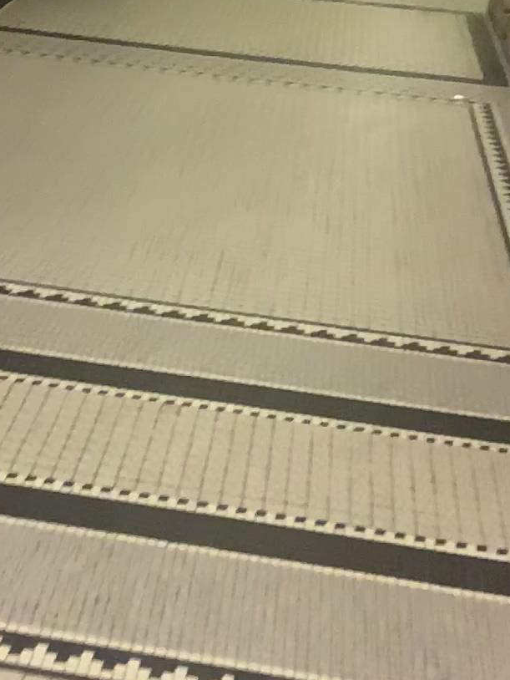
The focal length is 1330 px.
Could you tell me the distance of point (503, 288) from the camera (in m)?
3.99

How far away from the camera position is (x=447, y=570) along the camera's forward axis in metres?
2.60

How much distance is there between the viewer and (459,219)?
4483mm

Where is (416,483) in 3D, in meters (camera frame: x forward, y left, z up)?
(2.89, -0.34, -0.31)

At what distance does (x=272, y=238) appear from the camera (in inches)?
162

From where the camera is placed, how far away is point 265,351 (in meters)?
3.39

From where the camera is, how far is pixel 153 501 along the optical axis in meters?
2.70

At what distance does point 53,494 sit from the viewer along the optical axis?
2.67 m

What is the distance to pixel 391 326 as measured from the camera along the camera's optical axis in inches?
143

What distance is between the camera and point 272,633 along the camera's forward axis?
2.37m
